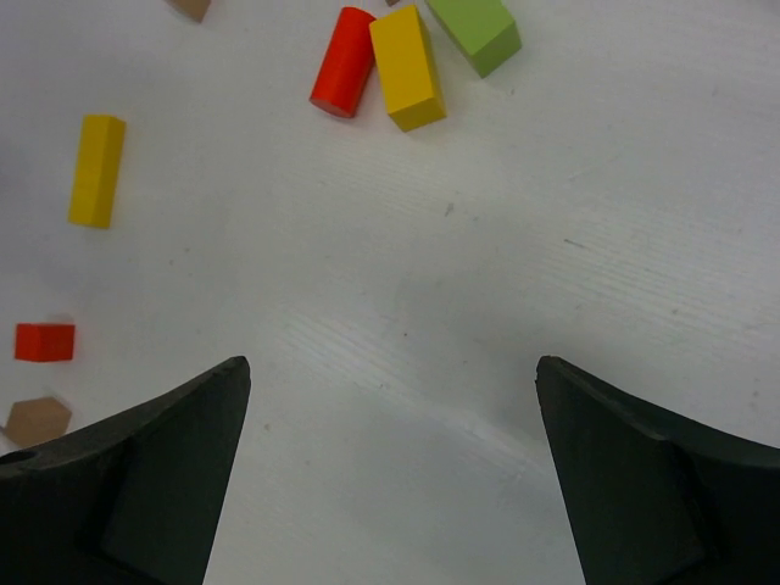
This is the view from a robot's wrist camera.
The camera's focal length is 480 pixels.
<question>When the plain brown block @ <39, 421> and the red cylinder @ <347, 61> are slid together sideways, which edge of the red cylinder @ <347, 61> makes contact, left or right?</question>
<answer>left</answer>
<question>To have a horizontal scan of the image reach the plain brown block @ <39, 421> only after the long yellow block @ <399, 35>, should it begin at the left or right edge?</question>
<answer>right</answer>
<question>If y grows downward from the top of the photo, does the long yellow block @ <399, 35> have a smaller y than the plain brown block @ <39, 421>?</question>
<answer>yes</answer>
